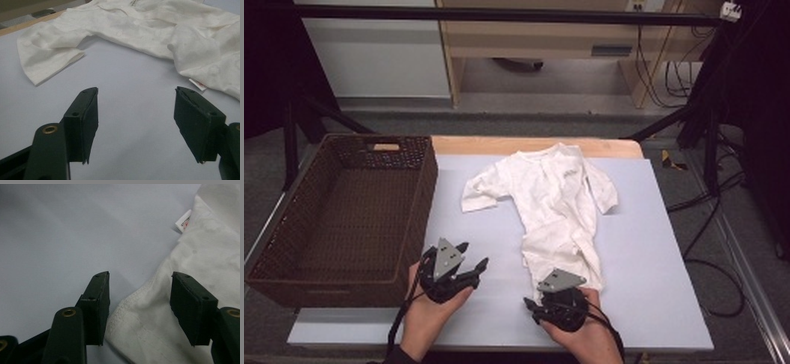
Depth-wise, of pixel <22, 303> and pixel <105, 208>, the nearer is pixel <22, 303>.
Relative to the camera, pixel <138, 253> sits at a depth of thirteen centimetres.
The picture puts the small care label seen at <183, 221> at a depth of fourteen centimetres.
